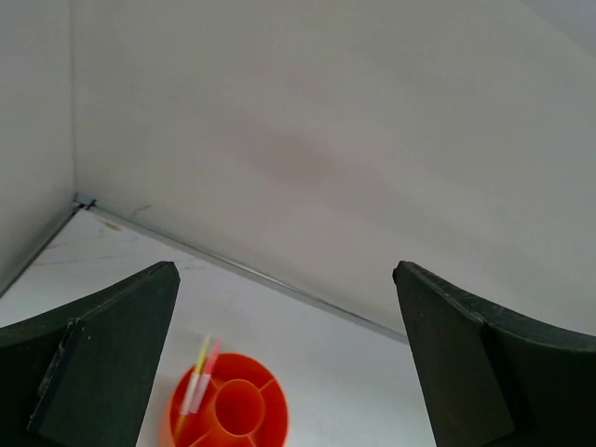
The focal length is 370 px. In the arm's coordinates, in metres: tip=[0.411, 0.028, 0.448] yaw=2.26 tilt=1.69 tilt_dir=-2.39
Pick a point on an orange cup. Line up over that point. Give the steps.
Orange cup: pixel (228, 409)
Where the gripper would land: below the image
Error right in the image ≈ 0.095 m
Error up in the image ≈ 0.078 m
Image right, in the arm's axes = (cos(yaw), sin(yaw)) = (cos(2.26), sin(2.26)) = (-0.636, 0.772)
Image up, in the arm's axes = (-sin(yaw), cos(yaw)) = (-0.772, -0.636)
Move = error right × image right + error up × image up = 0.095 × (-0.636, 0.772) + 0.078 × (-0.772, -0.636) = (-0.121, 0.024) m
New position = tip + move = (0.411, 0.028) + (-0.121, 0.024) = (0.290, 0.052) m
Length of the move = √((-0.121)² + 0.024²) = 0.123 m
Lined up before moving (within 0.02 m)? 0.123 ≥ 0.02, so no
